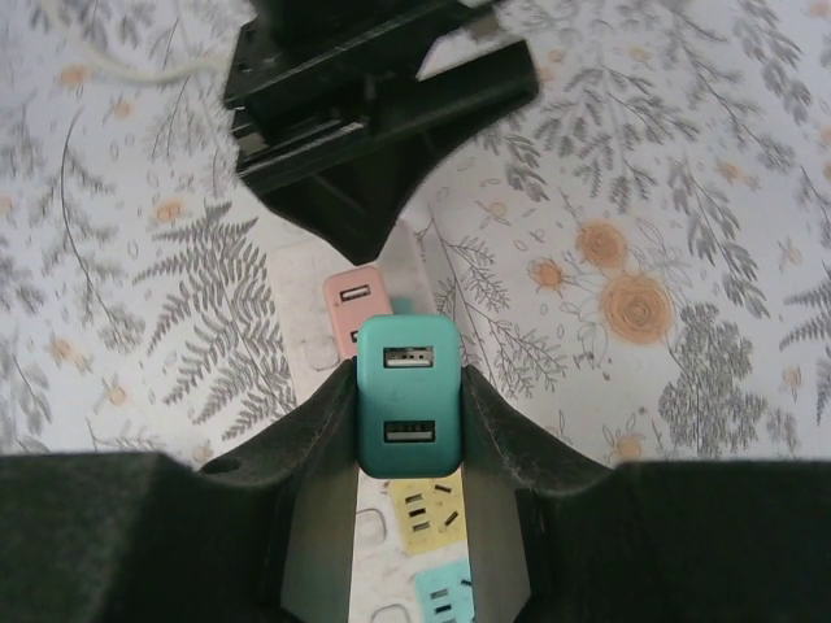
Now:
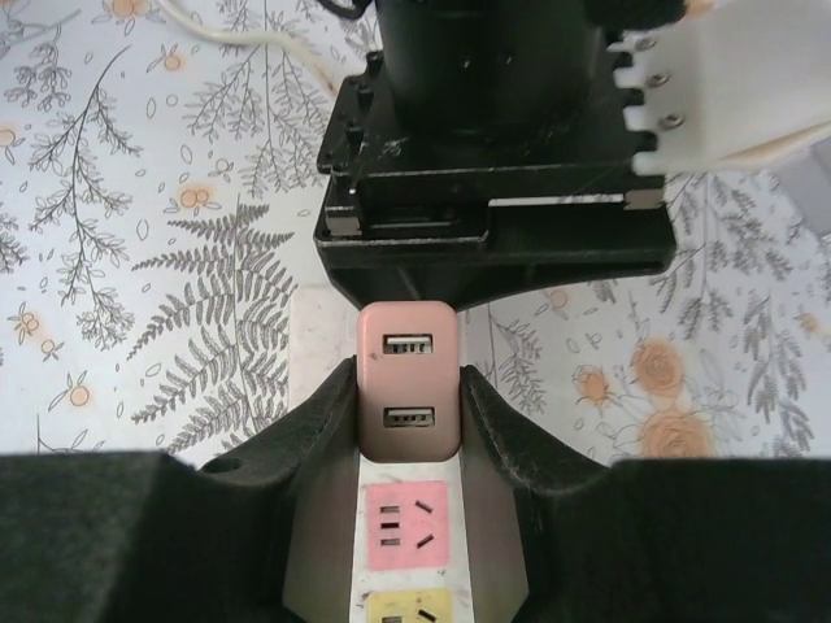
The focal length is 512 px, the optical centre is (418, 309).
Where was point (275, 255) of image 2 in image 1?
[247, 239]
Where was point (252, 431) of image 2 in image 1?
[264, 389]
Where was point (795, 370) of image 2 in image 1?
[726, 214]
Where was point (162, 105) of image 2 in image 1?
[123, 146]
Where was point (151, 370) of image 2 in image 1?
[169, 359]
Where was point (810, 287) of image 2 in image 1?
[722, 140]
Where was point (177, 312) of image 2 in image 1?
[178, 307]
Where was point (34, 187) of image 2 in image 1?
[37, 241]
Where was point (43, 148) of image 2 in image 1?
[36, 208]
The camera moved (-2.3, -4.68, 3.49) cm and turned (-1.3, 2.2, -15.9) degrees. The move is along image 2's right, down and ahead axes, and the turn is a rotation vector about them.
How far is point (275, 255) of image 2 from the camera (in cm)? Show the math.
Same point in image 1: (247, 239)
Lens distortion: small
With the camera's turn undone = (247, 239) rotated by (1.3, -2.2, 15.9) degrees = (252, 179)
Shift in y = 179 - 255 = -76 px
Pixels from centre = 179 - 309 = -130 px
Depth = (focal length · move down - pixels from centre · move ahead) / shift = (512 · (-4.68) - (-130) · 3.49) / (-76) = (-2396.16 - (-453.7)) / (-76) = -1942.46 / (-76) = 25.6 cm
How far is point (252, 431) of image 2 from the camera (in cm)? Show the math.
Same point in image 1: (264, 389)
Lens distortion: small
With the camera's turn undone = (264, 389) rotated by (1.3, -2.2, 15.9) degrees = (228, 330)
Shift in y = 330 - 431 = -101 px
Pixels from centre = 330 - 309 = 21 px
Depth = (focal length · move down - pixels from centre · move ahead) / shift = (512 · (-4.68) - 21 · 3.49) / (-101) = (-2396.16 - 73.29) / (-101) = -2469.45 / (-101) = 24.4 cm
